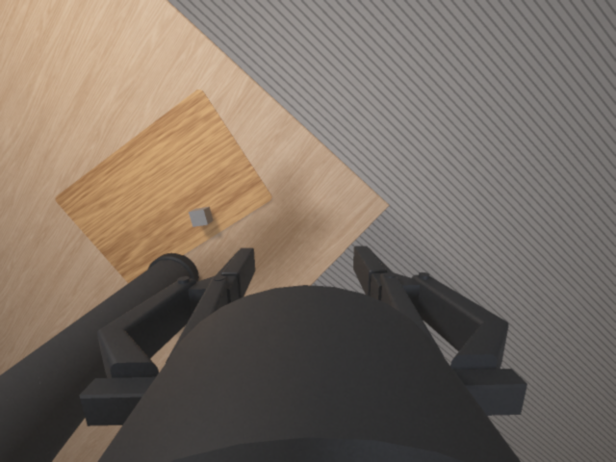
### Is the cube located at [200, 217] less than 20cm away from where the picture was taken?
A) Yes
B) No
B)

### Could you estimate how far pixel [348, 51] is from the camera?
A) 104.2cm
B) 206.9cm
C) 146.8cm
A)

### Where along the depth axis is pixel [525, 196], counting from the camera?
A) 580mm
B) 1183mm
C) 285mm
B)

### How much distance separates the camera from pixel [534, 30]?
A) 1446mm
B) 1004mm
B)

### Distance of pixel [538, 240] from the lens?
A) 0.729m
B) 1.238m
B)

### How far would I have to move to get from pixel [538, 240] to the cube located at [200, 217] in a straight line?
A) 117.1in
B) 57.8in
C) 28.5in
B)

